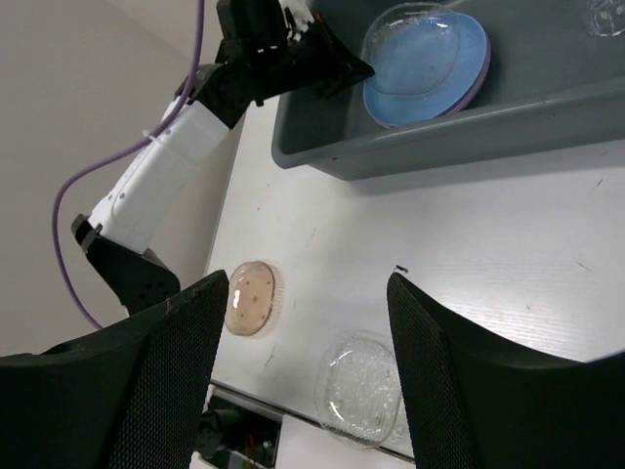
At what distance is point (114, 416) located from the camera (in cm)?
6.9

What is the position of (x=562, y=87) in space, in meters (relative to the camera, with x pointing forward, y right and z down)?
(0.477, 0.303, -0.181)

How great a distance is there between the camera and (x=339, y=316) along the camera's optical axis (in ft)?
1.99

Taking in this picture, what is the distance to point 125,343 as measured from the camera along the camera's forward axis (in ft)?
0.26

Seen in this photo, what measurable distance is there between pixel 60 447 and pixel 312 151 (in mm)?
505

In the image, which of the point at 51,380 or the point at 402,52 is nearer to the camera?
the point at 51,380

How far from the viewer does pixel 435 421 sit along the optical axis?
0.284ft

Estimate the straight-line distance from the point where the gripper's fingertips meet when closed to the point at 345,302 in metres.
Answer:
0.47

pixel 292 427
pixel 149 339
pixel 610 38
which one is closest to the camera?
pixel 149 339

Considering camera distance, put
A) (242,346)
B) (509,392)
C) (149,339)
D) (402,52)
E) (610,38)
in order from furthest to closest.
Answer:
(242,346)
(402,52)
(610,38)
(149,339)
(509,392)

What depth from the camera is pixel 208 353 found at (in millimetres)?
125

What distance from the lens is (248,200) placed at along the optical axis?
33.89 inches

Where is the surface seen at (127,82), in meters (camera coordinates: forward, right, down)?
(0.834, -0.426, -0.327)

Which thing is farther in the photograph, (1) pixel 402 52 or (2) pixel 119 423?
(1) pixel 402 52

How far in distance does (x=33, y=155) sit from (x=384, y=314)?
69.2 centimetres

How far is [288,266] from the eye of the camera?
71.5 cm

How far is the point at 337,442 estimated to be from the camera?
53.6 cm

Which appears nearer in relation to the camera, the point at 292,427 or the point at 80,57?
the point at 292,427

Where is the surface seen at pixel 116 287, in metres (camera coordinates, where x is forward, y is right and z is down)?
(0.406, -0.218, 0.060)

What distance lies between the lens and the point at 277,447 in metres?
0.60

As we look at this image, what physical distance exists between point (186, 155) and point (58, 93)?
505 mm

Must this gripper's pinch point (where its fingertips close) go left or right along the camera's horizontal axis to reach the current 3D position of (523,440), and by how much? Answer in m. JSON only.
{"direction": "right", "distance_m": 0.035}

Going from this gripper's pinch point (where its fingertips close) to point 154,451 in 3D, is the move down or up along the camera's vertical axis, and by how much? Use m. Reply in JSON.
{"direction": "down", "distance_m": 0.031}

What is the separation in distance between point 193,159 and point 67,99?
50.3 cm

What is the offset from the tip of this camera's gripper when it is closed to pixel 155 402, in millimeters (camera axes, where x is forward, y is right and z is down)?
(-63, -32, 20)

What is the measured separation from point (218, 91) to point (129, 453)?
1.350 ft

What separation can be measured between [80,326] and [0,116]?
1.341 feet
